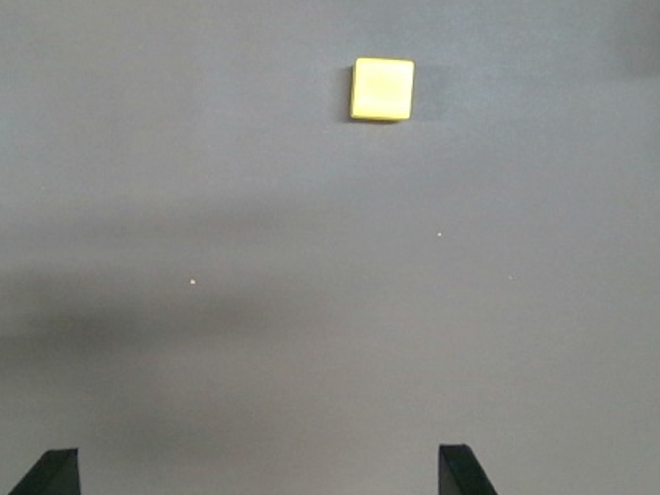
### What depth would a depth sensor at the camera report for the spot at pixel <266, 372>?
The depth is 0.620 m.

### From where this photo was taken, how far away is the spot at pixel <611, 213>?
0.595 m.

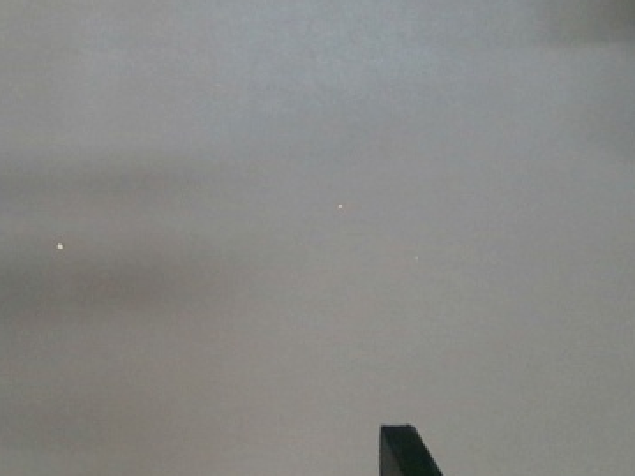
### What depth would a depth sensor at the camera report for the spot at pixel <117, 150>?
The depth is 0.564 m.

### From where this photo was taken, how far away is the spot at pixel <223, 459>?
0.636 m.

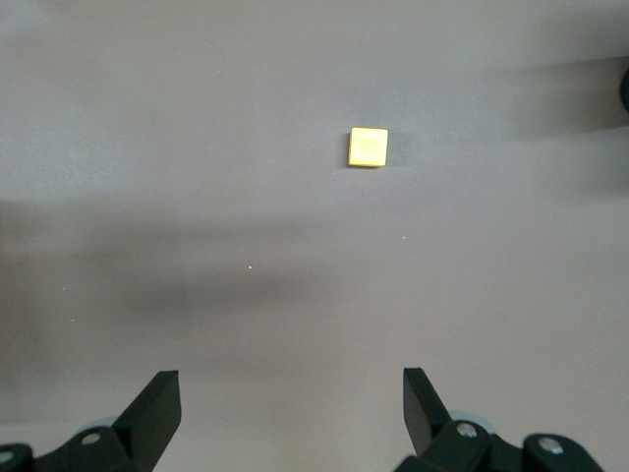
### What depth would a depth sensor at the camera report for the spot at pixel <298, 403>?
The depth is 0.642 m.

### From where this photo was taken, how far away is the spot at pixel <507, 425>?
0.635 m.

